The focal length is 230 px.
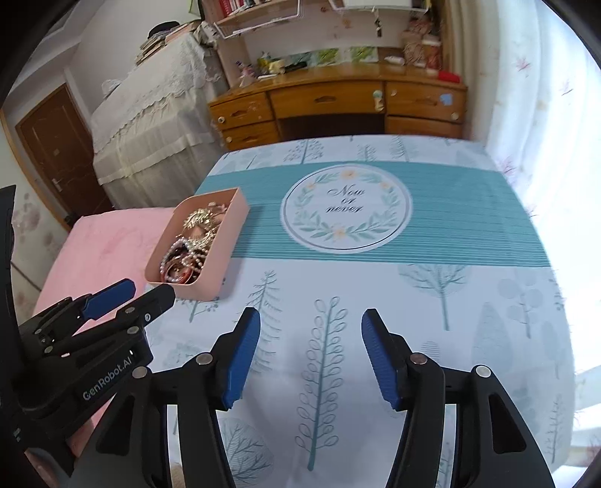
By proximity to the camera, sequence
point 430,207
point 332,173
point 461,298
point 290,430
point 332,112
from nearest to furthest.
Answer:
point 290,430, point 461,298, point 430,207, point 332,173, point 332,112

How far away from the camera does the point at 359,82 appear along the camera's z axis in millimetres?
710

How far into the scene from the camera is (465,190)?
0.326 metres

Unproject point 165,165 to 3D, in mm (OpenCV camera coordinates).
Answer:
(-917, -586, 1176)

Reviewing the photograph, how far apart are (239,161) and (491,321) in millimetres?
583

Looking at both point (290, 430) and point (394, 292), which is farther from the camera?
point (394, 292)

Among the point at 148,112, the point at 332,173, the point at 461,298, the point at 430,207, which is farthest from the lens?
the point at 148,112

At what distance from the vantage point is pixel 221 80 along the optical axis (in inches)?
38.88

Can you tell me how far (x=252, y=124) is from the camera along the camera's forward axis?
0.985 metres

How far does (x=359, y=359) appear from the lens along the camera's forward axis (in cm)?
21.8

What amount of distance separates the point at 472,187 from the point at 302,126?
2.817 feet

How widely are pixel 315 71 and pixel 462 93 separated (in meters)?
0.703

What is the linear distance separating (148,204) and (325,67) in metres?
1.595

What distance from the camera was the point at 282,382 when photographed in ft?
0.714

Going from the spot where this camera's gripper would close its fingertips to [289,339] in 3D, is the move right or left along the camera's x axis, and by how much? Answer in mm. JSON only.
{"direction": "left", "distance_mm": 25}

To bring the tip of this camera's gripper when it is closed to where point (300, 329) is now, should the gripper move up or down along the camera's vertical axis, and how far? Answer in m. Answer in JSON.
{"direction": "down", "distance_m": 0.043}

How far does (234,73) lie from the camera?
985 millimetres

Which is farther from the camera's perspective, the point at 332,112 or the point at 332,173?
the point at 332,112

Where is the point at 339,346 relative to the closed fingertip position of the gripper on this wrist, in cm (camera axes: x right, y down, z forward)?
(3.0, 5.7, 10.1)

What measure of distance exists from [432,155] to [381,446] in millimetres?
499

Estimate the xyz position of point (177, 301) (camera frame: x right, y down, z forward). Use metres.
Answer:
(-0.202, 0.066, 0.306)

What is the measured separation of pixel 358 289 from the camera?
0.870ft

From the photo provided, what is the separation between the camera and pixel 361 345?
226 millimetres

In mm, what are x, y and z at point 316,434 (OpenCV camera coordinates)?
(6, 174, 179)

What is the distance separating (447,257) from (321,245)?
0.171 m

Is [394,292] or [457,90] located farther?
[457,90]

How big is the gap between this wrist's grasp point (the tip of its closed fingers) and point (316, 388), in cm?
12.4
